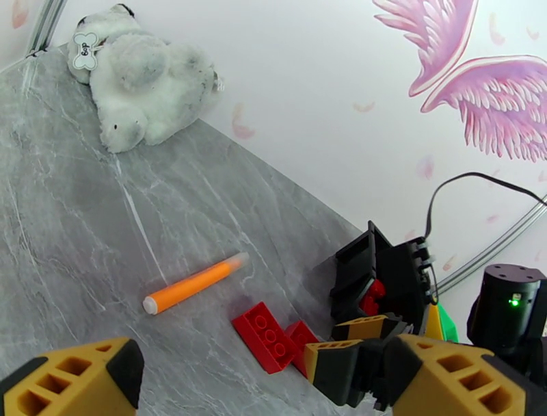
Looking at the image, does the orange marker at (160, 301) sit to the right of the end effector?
No.
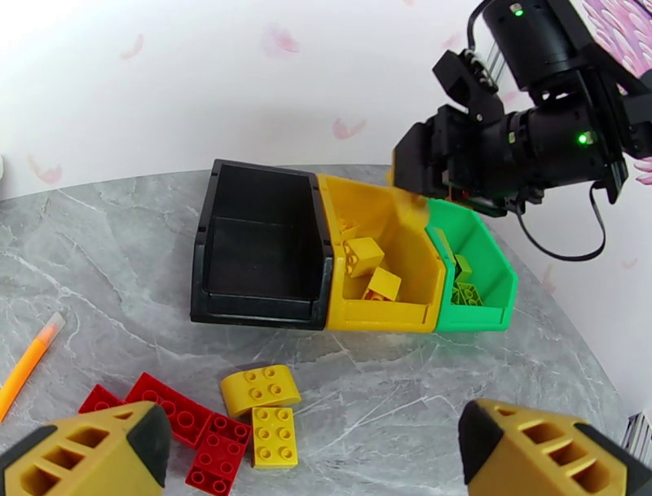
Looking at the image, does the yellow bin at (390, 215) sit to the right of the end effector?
Yes.
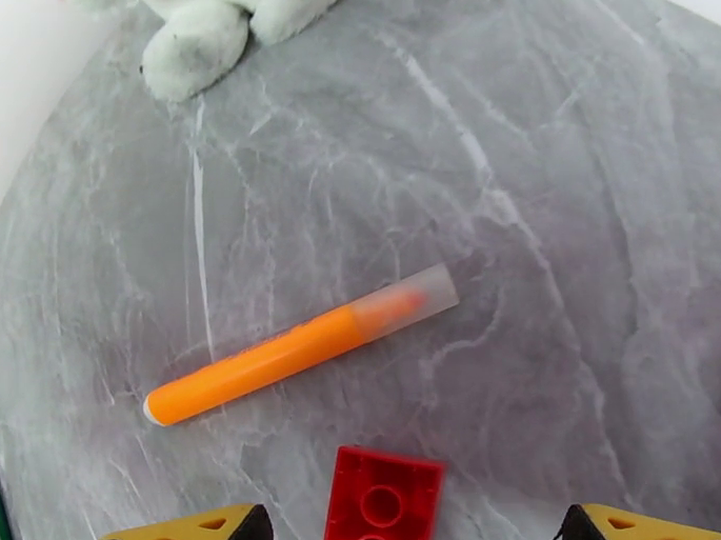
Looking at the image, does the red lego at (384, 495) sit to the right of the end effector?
No.
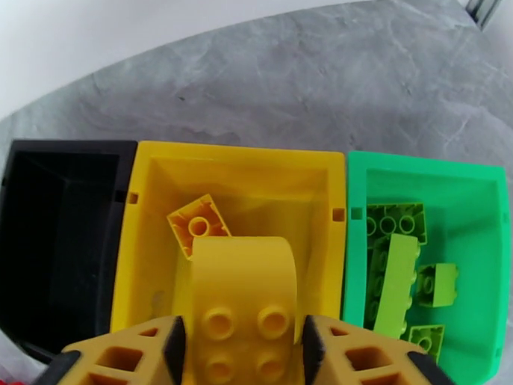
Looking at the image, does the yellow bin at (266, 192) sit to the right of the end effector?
Yes.
